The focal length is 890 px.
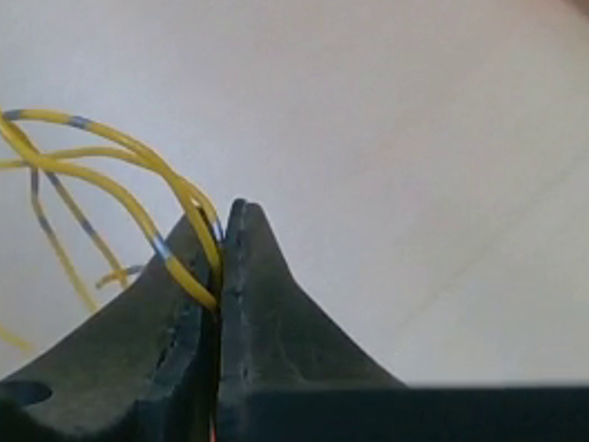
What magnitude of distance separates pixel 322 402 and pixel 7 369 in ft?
0.870

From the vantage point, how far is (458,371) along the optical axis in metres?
0.281

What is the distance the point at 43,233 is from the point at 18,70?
5.9cm

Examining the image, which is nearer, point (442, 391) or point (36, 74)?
point (442, 391)

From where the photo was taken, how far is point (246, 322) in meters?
0.094

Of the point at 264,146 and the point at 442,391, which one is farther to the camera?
the point at 264,146

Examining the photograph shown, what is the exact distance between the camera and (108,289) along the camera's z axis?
0.936 feet

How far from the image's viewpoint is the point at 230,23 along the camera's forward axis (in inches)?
11.92

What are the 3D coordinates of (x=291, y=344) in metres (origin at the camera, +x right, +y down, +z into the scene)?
(0.000, 0.012, 0.088)

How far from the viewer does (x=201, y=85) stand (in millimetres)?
298

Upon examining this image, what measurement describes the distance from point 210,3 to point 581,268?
152 millimetres

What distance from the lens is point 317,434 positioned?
0.034m

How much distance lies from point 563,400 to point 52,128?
27.9cm

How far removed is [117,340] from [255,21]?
0.749 feet

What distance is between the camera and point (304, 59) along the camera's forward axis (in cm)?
30.0

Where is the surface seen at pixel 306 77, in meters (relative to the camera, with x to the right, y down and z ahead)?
(0.004, -0.049, 0.299)

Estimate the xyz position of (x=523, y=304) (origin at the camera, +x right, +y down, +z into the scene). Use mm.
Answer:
(71, 26, 285)

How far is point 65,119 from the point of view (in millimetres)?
292

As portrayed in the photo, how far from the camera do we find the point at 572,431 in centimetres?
3.4

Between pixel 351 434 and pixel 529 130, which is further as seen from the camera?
pixel 529 130

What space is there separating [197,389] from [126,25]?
0.806 ft
